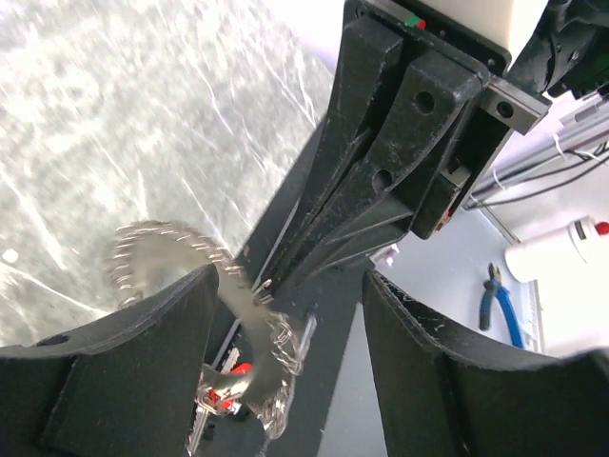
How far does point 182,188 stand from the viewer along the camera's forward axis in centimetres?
35.2

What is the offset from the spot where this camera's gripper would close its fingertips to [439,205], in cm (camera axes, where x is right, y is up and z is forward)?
(6.8, 2.9, 2.1)

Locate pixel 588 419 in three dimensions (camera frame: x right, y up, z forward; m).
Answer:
(0.028, -0.018, 0.036)

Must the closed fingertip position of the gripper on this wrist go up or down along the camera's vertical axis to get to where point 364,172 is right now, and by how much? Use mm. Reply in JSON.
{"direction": "up", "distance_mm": 40}

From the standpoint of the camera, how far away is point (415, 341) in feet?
0.260

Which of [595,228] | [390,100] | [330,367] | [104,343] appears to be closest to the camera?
[104,343]

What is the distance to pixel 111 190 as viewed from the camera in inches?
12.19

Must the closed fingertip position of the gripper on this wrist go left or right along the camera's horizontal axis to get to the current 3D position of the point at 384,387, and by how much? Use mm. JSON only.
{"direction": "right", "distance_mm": 30}

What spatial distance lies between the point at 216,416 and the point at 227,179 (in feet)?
0.734

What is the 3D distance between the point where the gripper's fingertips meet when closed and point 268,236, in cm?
25.1

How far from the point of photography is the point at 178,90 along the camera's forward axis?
397 millimetres

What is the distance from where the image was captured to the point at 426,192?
0.166m

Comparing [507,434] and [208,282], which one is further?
[208,282]

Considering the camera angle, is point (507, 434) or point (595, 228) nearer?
point (507, 434)

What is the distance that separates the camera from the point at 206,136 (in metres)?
0.396

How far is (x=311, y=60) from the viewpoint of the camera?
59.2cm

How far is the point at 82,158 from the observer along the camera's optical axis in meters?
0.305

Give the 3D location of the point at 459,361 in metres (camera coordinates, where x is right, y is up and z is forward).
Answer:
(0.026, -0.021, 0.061)

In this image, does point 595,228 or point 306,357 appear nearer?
point 306,357

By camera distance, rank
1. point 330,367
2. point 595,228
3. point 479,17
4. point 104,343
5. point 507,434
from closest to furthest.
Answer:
point 507,434 → point 104,343 → point 479,17 → point 330,367 → point 595,228

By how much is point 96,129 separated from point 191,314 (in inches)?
10.93

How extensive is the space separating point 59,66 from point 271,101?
0.788 ft

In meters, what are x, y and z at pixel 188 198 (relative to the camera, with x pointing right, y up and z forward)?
(-0.108, 0.031, 0.353)

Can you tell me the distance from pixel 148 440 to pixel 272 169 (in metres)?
0.373

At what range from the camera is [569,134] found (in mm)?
592

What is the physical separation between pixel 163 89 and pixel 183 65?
0.164 ft

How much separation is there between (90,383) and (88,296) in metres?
0.240
